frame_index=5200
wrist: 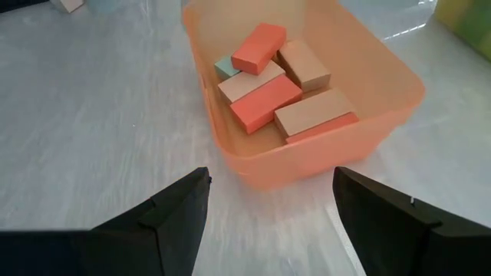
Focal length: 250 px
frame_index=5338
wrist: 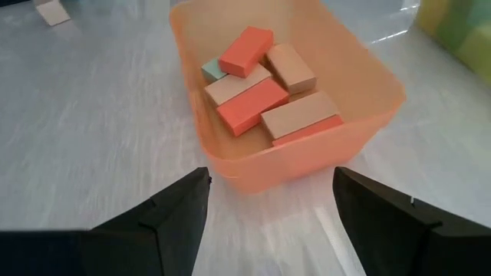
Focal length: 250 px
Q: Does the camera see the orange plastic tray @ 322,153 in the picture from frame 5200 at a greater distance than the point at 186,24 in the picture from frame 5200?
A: No
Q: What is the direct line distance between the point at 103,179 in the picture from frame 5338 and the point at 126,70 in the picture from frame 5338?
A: 14.2 cm
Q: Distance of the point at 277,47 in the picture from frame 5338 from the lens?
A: 25.7 cm
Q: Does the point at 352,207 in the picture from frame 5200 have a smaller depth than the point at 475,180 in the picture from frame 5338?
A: Yes
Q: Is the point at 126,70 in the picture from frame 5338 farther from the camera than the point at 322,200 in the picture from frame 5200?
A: Yes
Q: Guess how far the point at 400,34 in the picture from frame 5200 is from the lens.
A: 27.0 cm
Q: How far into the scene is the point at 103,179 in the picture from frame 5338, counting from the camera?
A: 21.3 cm
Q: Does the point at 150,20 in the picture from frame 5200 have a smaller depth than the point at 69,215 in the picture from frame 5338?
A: No
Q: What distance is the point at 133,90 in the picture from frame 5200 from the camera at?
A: 27.8 cm
